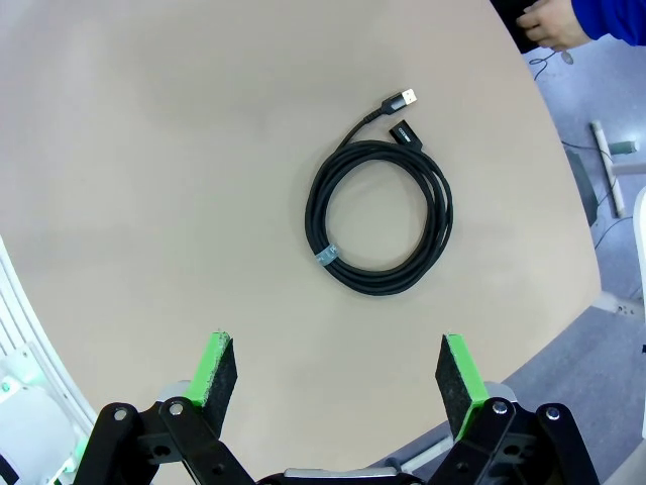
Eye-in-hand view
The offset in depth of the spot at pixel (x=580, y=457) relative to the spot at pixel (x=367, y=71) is -252 mm.
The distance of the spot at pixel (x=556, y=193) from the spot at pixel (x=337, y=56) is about 286 mm.
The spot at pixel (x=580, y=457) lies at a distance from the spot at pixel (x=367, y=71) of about 336 mm.
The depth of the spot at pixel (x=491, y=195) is 349 mm.
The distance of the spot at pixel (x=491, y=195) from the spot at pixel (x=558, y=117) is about 1426 mm.
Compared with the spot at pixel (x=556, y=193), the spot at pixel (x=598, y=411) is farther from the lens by 1181 mm.
